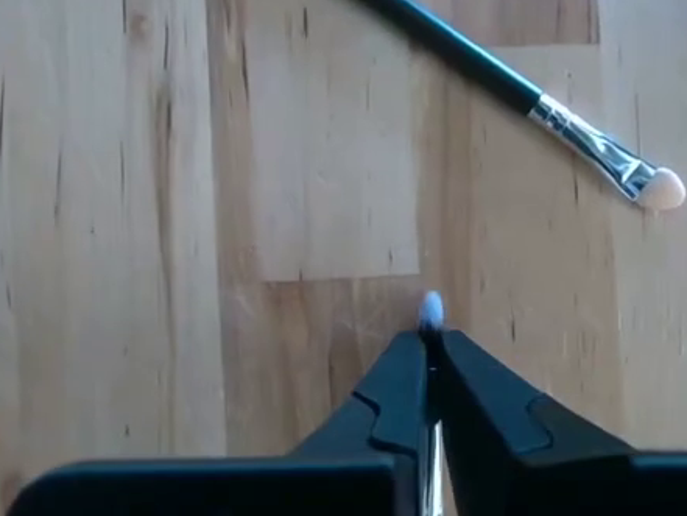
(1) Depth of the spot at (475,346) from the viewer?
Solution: ~0.093 metres
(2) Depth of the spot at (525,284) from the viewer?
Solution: ~0.094 metres
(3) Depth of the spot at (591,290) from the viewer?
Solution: ~0.093 metres
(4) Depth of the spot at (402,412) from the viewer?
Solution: ~0.068 metres
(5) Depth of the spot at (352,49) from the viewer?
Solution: ~0.096 metres
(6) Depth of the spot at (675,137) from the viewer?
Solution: ~0.092 metres
